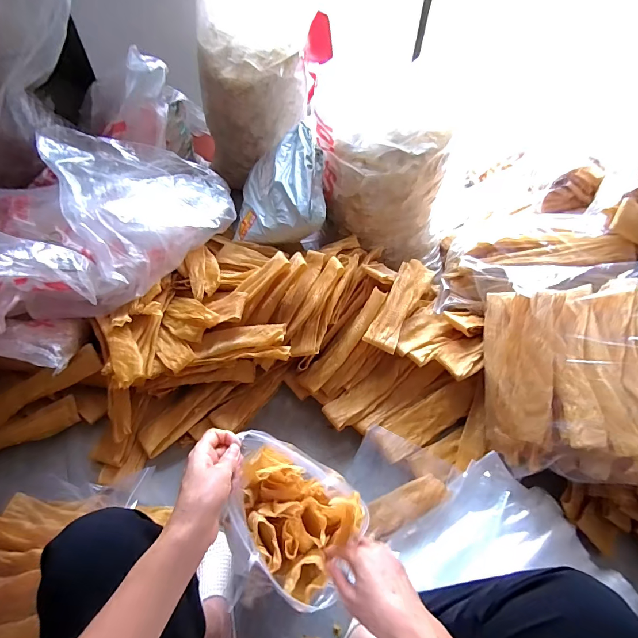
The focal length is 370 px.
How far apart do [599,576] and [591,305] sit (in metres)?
0.536

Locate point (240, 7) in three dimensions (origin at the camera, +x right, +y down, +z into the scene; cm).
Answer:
(-22.2, -84.5, 106.3)

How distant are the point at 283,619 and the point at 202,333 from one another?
61.7cm

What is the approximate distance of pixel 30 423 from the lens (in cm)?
80.1

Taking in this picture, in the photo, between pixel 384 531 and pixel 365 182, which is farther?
pixel 365 182

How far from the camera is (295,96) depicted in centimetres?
121.1

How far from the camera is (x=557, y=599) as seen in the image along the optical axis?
0.387 meters

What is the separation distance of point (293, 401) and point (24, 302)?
0.681m

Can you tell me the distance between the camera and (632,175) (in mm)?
921

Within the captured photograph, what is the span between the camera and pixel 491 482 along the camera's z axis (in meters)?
0.779

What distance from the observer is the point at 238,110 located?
1.171 meters

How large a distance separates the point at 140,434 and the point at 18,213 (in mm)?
582

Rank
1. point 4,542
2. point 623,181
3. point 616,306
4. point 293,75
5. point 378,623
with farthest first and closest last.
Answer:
point 293,75
point 623,181
point 616,306
point 4,542
point 378,623

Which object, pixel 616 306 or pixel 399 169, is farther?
pixel 399 169

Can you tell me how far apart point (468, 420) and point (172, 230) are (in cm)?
85.2

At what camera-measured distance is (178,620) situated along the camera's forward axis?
0.375 meters

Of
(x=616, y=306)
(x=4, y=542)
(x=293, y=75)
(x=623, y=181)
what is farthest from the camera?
(x=293, y=75)

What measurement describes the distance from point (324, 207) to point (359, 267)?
21.3 cm

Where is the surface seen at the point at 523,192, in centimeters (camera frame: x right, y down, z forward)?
(65.8, -40.1, 127.5)

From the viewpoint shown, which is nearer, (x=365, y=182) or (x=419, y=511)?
(x=419, y=511)

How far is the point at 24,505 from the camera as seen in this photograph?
69.1cm

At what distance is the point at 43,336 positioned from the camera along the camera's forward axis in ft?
2.534

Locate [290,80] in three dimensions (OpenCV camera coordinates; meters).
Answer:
(-0.095, -0.715, 1.172)
